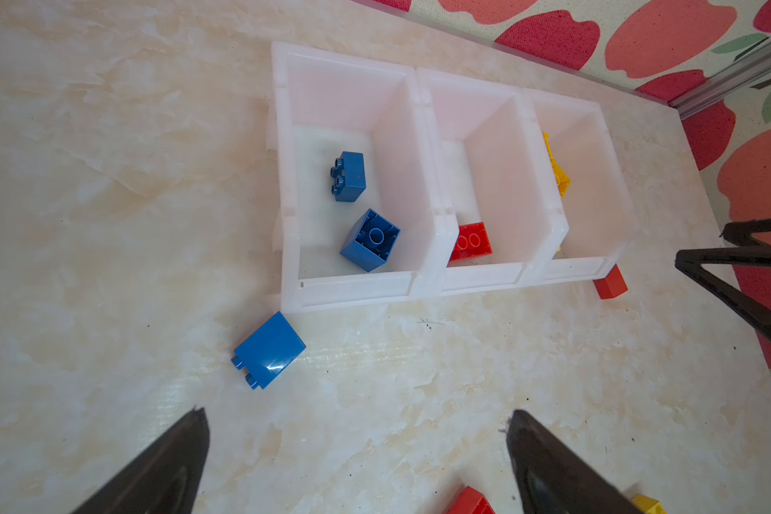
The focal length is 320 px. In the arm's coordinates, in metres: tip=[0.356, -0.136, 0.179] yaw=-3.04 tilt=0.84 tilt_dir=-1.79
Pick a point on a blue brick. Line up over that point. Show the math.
Blue brick: at (270, 350)
Going straight down, the gripper lands at: (283, 384)
Error right in the picture ~ -0.014 m
Error up in the picture ~ 0.024 m
Picture right, in the arm's axes = (cos(yaw), sin(yaw)) = (cos(-3.04), sin(-3.04)) = (-0.995, -0.101)
Picture up, in the arm's axes = (-sin(yaw), cos(yaw)) = (0.101, -0.995)
Move = error right * picture right + error up * picture up = -0.014 * (-0.995, -0.101) + 0.024 * (0.101, -0.995) = (0.016, -0.022) m
New position = tip + move = (0.356, -0.136) + (0.016, -0.022) = (0.372, -0.158) m
Length of the move = sqrt(0.016**2 + (-0.022)**2) = 0.027 m
Lined up already (within 0.02 m)? 0.027 >= 0.02, so no
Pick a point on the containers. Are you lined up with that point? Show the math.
Containers: at (355, 287)
Going straight down, the gripper lands at: (283, 384)
Error right in the picture ~ 0.045 m
Error up in the picture ~ 0.067 m
Picture right, in the arm's axes = (cos(yaw), sin(yaw)) = (cos(-3.04), sin(-3.04)) = (-0.995, -0.101)
Picture up, in the arm's axes = (-sin(yaw), cos(yaw)) = (0.101, -0.995)
Move = error right * picture right + error up * picture up = 0.045 * (-0.995, -0.101) + 0.067 * (0.101, -0.995) = (-0.038, -0.071) m
New position = tip + move = (0.356, -0.136) + (-0.038, -0.071) = (0.318, -0.207) m
Length of the move = sqrt((-0.038)**2 + (-0.071)**2) = 0.081 m
Lined up (within 0.02 m)? 0.081 >= 0.02, so no
